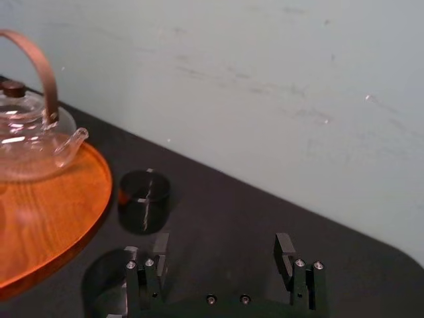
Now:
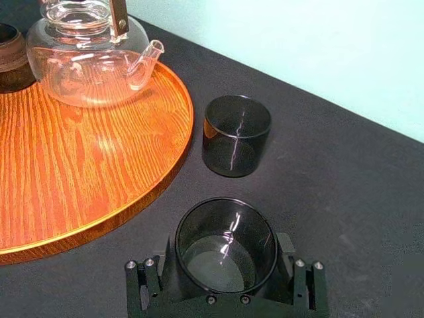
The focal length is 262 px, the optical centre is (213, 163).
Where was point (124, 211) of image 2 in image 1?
[42, 268]
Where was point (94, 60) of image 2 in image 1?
[24, 141]
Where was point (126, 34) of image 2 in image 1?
[56, 123]
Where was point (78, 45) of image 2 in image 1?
[11, 131]
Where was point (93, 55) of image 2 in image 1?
[24, 138]
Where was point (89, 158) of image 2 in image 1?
[10, 226]
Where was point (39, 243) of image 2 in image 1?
out of view
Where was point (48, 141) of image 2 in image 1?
out of view
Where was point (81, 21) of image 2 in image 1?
[15, 112]
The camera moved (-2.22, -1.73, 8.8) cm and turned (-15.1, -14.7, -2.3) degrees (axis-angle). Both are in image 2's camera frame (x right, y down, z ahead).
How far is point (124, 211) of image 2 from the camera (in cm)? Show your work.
Same point in image 1: (42, 268)
Lens distortion: small
Without the rotation = (42, 268) rotated by (15.1, 14.7, 2.3) degrees = (131, 182)
Parallax in y = 182 - 211 = -29 px
Pixels from centre = 182 - 163 = 19 px
Depth = (focal length × move down - pixels from centre × move ahead) / parallax = (262 × (-1.73) - 19 × 8.8) / (-29) = (-453.26 - 167.2) / (-29) = -620.46 / (-29) = 21.4 cm
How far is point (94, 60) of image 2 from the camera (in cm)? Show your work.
Same point in image 1: (24, 141)
Lens distortion: small
Without the rotation = (24, 141) rotated by (15.1, 14.7, 2.3) degrees = (107, 70)
Parallax in x = 107 - 94 = 13 px
Pixels from centre = 107 - 213 = -106 px
Depth = (focal length × move right - pixels from centre × move ahead) / parallax = (262 × (-2.22) - (-106) × 8.8) / 13 = (-581.64 - (-932.8)) / 13 = 351.16 / 13 = 27.0 cm
